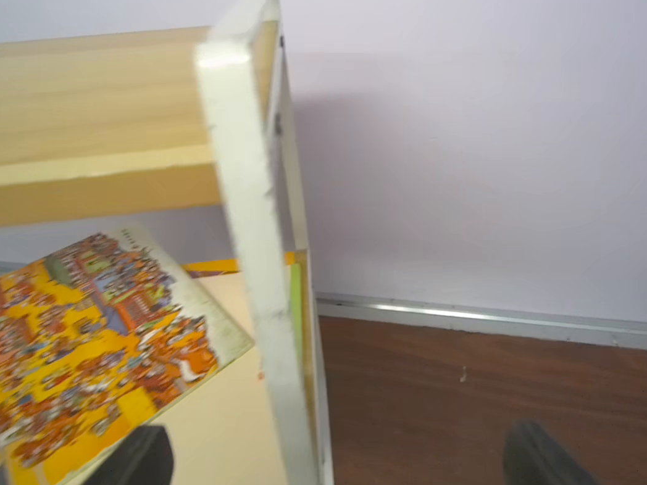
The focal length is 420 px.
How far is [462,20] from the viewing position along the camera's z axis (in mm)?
346

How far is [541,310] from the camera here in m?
0.51

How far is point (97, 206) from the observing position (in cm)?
10.0

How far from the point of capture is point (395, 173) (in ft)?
1.43

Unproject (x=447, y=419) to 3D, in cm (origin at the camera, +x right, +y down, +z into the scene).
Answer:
(12.2, 16.0, 43.5)

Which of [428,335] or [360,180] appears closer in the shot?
[360,180]

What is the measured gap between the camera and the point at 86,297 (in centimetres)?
29.9

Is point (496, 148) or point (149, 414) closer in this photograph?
point (149, 414)

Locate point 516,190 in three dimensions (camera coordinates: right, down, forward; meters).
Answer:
(0.196, -0.052, 0.426)

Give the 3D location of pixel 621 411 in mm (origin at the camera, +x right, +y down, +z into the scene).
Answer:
(293, 153, 438)

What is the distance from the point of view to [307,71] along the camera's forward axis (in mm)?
387

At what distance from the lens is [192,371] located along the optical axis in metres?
0.26

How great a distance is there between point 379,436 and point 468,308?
18.6cm

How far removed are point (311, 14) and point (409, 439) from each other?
38.4 centimetres

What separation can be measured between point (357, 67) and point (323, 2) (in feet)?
0.20

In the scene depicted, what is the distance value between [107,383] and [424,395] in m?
0.32

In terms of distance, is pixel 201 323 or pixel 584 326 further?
pixel 584 326

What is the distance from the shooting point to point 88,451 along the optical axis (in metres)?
0.22

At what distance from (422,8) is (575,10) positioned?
12.3 cm

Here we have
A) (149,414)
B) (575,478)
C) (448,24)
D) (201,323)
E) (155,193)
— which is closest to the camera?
(575,478)

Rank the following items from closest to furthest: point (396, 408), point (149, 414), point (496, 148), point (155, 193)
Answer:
point (155, 193)
point (149, 414)
point (496, 148)
point (396, 408)

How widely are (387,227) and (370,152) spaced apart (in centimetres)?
9.0

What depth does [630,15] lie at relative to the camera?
12.90 inches
